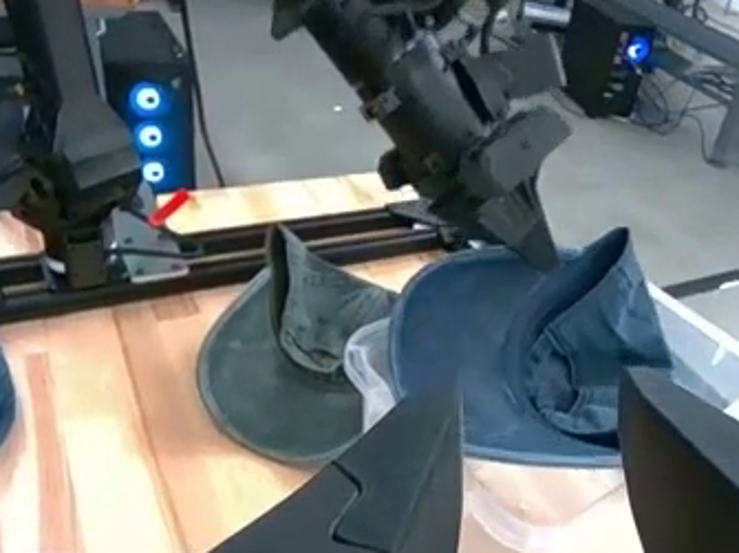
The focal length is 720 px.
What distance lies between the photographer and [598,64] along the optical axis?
366.0 cm

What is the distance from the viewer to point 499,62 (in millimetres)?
409

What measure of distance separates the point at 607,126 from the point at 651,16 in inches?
23.92

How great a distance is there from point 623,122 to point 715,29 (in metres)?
0.65

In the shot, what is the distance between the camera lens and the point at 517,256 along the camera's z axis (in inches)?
17.78

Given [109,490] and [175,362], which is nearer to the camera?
[109,490]

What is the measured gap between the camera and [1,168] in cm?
230.6

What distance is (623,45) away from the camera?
3.52 metres

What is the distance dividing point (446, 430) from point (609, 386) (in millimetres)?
367

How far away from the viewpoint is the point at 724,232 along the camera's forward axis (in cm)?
275.2

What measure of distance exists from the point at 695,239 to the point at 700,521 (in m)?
2.91

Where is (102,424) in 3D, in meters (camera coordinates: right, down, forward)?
(-0.197, 0.112, 0.577)

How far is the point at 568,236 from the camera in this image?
2601 mm

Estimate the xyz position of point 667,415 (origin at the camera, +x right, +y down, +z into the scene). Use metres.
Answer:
(0.038, 0.018, 0.086)

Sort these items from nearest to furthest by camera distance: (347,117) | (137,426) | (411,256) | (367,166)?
(137,426)
(411,256)
(367,166)
(347,117)

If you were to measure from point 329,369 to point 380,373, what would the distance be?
160 mm

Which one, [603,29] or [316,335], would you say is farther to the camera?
[603,29]

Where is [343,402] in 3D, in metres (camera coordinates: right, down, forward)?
(-0.019, 0.101, 0.587)

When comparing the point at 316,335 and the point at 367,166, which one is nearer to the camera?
the point at 316,335

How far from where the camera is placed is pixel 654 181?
10.175 feet

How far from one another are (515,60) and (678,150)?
338.5 centimetres

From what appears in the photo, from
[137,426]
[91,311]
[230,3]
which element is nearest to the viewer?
[137,426]

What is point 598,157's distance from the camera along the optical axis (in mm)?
3206
